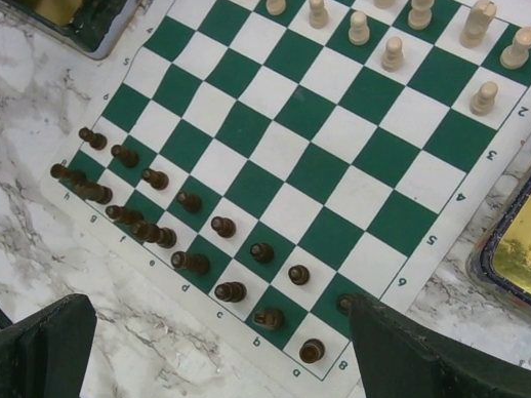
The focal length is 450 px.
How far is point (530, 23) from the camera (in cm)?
32.0
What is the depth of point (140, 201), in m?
0.393
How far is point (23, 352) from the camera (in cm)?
10.1
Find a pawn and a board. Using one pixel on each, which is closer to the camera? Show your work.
Pawn: pixel (481, 103), depth ~ 30.9 cm
Board: pixel (333, 151), depth ~ 34.8 cm
Compare the depths: 30.9 < 34.8
Closer: pawn
